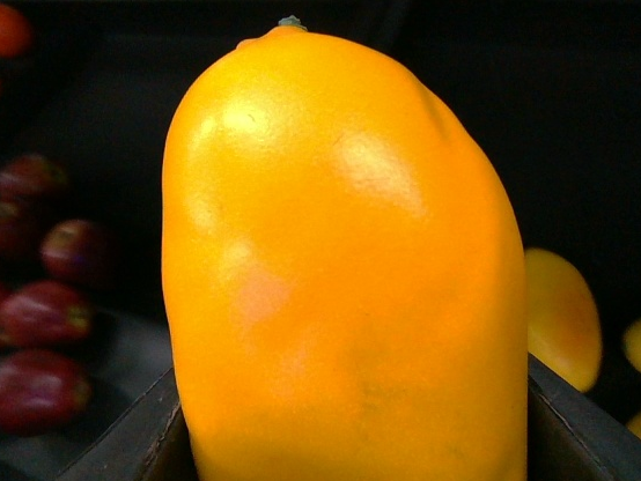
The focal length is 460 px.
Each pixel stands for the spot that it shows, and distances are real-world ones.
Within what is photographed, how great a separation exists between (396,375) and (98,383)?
1.476ft

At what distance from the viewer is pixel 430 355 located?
0.204 feet

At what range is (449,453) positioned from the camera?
0.06 m

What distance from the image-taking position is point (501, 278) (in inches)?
2.61

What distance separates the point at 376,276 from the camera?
6.2 centimetres

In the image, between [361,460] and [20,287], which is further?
[20,287]

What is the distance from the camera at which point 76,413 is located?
1.360ft

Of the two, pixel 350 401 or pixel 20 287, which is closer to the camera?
pixel 350 401

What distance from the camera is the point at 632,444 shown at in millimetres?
66

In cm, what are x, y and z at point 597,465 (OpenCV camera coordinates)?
(3.9, 3.2, 6.4)

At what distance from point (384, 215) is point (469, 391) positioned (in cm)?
2.7

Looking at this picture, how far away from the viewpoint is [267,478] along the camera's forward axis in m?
0.06

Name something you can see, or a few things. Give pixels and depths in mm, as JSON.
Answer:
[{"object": "mango", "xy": [343, 296], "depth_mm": 62}]

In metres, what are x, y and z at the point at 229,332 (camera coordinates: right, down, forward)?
(-0.013, 0.013, 0.064)

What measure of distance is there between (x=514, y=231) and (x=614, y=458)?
0.04 m

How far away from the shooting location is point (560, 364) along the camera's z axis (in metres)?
0.28
